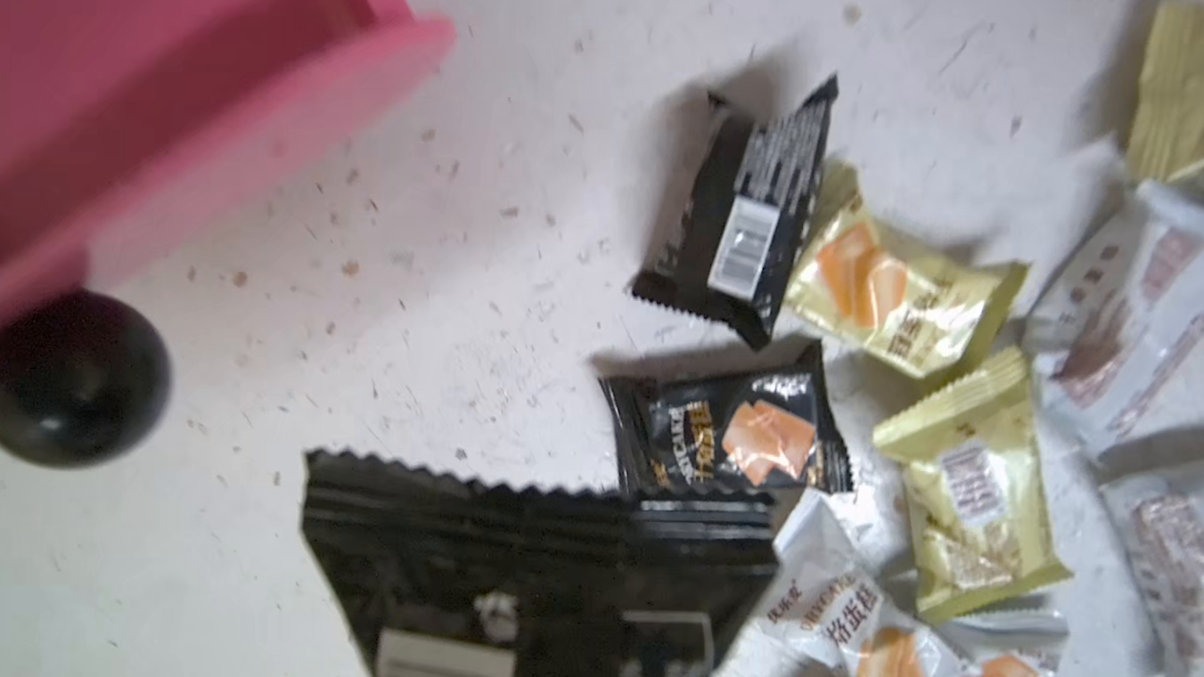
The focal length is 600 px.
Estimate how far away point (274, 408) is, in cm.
24.2
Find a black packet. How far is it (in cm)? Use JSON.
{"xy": [717, 273], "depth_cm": 19.1}
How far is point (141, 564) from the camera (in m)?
0.258
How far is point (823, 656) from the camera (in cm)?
21.6
